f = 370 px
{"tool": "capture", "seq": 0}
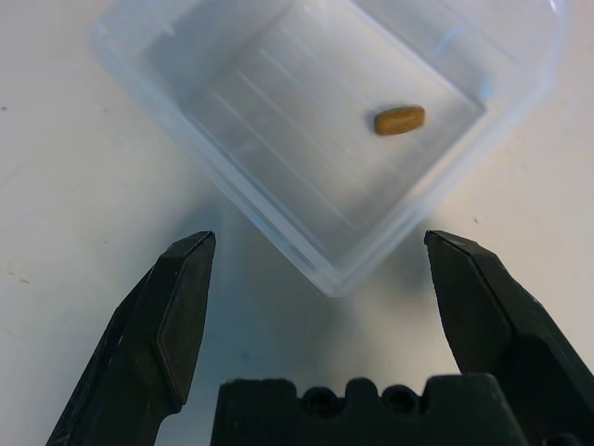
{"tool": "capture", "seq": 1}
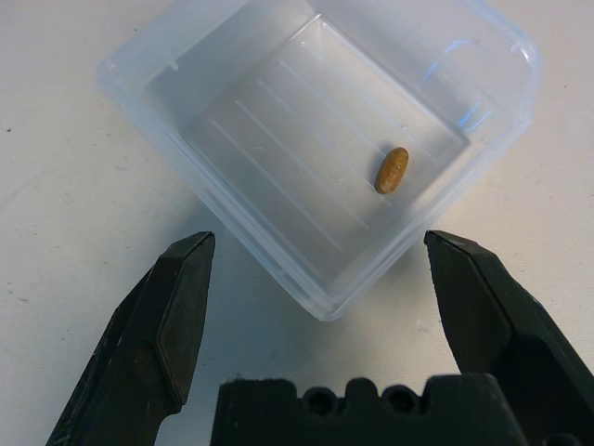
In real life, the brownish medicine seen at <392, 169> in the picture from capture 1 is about 2.0 cm long.
